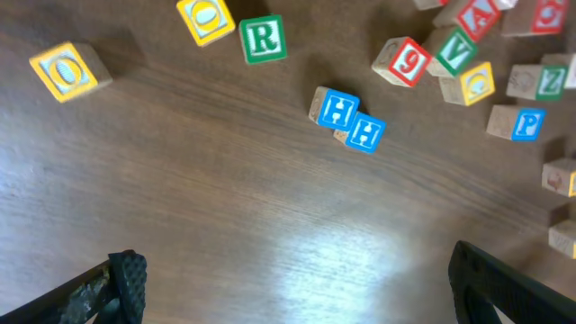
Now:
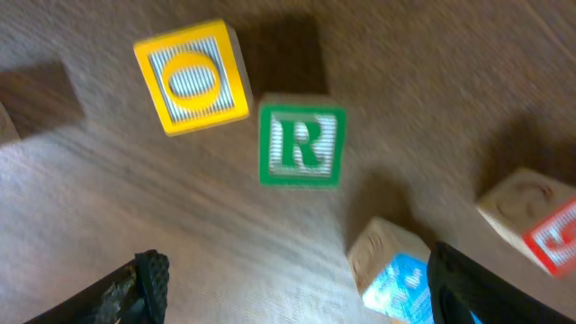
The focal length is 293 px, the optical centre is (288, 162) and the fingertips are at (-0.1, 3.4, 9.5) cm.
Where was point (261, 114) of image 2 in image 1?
[241, 27]
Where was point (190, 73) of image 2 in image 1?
[204, 12]
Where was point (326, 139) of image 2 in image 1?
[275, 33]
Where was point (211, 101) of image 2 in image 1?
[217, 24]
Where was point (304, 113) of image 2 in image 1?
[261, 22]
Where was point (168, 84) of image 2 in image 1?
[195, 19]
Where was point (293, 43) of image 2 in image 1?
out of view
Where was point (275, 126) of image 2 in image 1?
[249, 32]
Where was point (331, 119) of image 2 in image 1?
[274, 21]
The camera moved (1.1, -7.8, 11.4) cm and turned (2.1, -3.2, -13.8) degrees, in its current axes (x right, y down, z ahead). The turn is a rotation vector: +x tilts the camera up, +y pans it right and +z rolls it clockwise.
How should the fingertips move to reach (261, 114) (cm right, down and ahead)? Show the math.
Same point in image 1: (241, 27)
Lens distortion: small
Without the rotation = (241, 27) rotated by (-2.1, 3.2, 13.8) degrees = (290, 35)
Parallax in y = 35 − 114 = -79 px
Pixels from centre = 35 − 162 = -127 px
Depth = (focal length × move down − pixels from centre × move ahead) ÷ parallax = (293 × (-7.8) − (-127) × 11.4) ÷ (-79) = (-2285.4 − (-1447.8)) ÷ (-79) = -837.6 ÷ (-79) = 10.6 cm
Right of the camera = (x − centre x) × depth ÷ focal length = (261 − 288) × 10.6 ÷ 293 = -1.0 cm
Down from the camera = (y − centre y) × depth ÷ focal length = (114 − 162) × 10.6 ÷ 293 = -1.7 cm
Offset = (right, down, depth) − fingertips = (-1.0, -1.7, 10.6) − (-0.1, 3.4, 9.5) = (-0.9, -5.1, 1.1) cm
Between the fingers? no
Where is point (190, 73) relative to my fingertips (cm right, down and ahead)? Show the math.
Same point in image 1: (204, 12)
Lens distortion: small
Without the rotation = (204, 12) rotated by (-2.1, 3.2, 13.8) degrees = (258, 14)
Parallax in x = 258 − 190 = 68 px
Pixels from centre = 258 − 288 = -30 px
Depth = (focal length × move right − pixels from centre × move ahead) ÷ parallax = (293 × 1.1 − (-30) × 11.4) ÷ 68 = (322.3 − (-342)) ÷ 68 = 664.3 ÷ 68 = 9.8 cm
Right of the camera = (x − centre x) × depth ÷ focal length = (190 − 288) × 9.8 ÷ 293 = -3.3 cm
Down from the camera = (y − centre y) × depth ÷ focal length = (73 − 162) × 9.8 ÷ 293 = -3.0 cm
Offset = (right, down, depth) − fingertips = (-3.3, -3.0, 9.8) − (-0.1, 3.4, 9.5) = (-3.2, -6.4, 0.3) cm
Between the fingers? no
